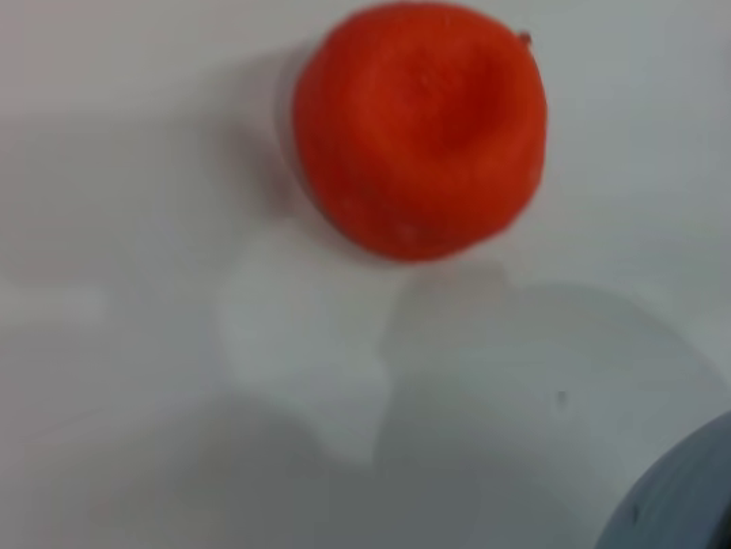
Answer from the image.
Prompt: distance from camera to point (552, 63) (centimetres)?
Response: Roughly 32.5 cm.

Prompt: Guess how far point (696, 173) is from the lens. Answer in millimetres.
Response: Somewhere near 328 mm.

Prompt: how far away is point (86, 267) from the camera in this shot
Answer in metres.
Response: The camera is 0.251 m from point (86, 267).

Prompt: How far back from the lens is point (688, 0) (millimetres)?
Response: Estimated at 355 mm.

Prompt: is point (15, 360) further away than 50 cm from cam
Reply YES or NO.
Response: NO

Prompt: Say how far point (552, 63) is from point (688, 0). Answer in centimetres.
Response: I get 7.8 cm.

